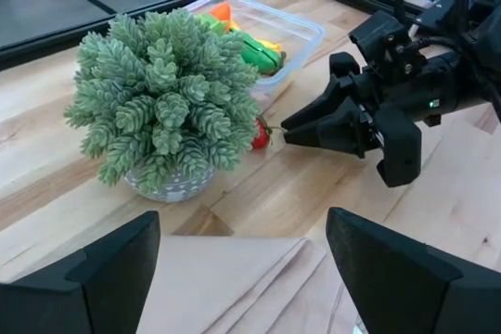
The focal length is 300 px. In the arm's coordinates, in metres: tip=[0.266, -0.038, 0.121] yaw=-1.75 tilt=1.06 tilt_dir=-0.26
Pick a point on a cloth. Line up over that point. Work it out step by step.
Cloth: pixel (221, 277)
Going straight down, the gripper lands at: (207, 310)
Offset right in the image ≈ 0.010 m
Offset up in the image ≈ 0.022 m
Image right, in the arm's axes = (cos(yaw), sin(yaw)) = (cos(-1.75), sin(-1.75)) = (-0.178, -0.984)
Image up, in the arm's axes = (-sin(yaw), cos(yaw)) = (0.984, -0.178)
Move = offset right × image right + offset up × image up = 0.010 × (-0.178, -0.984) + 0.022 × (0.984, -0.178) = (0.020, -0.014) m
Goal = tip + move = (0.266, -0.038) + (0.020, -0.014) = (0.286, -0.052) m
Length of the move = √(0.020² + (-0.014)²) = 0.024 m
Lined up before moving (within 0.02 m)? 0.024 ≥ 0.02, so no
